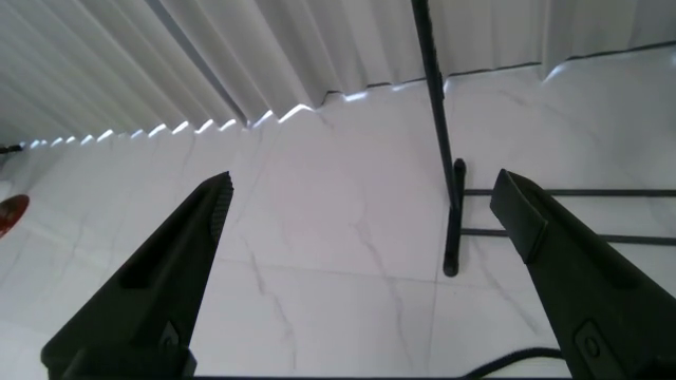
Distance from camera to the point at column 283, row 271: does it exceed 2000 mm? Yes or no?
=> No
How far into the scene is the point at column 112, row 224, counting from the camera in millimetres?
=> 1646
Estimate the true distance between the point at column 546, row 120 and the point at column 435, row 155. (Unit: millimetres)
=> 381
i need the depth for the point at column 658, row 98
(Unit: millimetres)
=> 1052
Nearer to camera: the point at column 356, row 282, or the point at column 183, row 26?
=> point at column 356, row 282
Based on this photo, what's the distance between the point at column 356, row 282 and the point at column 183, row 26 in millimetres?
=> 1192
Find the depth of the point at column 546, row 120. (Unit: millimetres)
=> 1151
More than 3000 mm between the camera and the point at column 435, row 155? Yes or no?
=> No
